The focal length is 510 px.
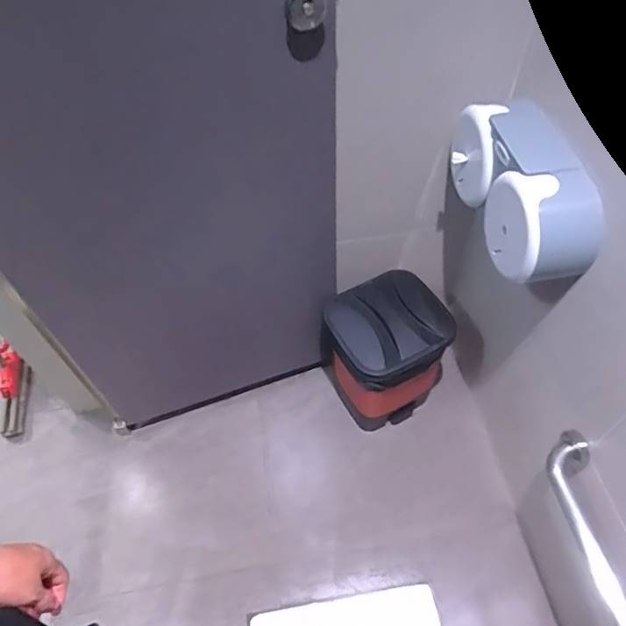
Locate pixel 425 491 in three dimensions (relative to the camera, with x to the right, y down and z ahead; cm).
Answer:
(28.4, 45.0, 129.6)

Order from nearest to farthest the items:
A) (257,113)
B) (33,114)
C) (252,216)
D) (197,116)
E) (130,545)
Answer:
(33,114), (197,116), (257,113), (252,216), (130,545)

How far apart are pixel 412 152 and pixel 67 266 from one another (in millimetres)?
1009

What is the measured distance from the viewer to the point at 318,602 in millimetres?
1156

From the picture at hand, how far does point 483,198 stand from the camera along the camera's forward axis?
3.172 feet

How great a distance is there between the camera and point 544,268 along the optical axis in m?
0.83

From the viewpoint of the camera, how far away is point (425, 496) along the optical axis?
1.29 metres

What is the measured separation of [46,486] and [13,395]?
34.3cm

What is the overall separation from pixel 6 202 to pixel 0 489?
0.94 m

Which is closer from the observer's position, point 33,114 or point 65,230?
point 33,114

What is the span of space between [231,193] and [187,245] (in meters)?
0.16

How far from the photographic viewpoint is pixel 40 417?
1582 mm

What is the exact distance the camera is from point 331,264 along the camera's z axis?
1317 mm

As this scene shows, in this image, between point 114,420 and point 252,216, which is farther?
point 114,420

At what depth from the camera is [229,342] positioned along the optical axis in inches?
54.17

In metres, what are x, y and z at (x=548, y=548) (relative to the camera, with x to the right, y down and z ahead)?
(0.516, 0.516, 1.128)

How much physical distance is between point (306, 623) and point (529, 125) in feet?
3.67

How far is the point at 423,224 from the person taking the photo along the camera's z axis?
1.29 meters

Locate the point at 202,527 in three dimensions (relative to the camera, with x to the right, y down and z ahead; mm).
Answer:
(-270, 527, 1264)

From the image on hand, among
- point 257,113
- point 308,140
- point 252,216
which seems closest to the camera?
point 257,113

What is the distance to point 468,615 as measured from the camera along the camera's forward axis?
3.719ft

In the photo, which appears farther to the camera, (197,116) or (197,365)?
(197,365)

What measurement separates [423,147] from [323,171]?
0.56 meters
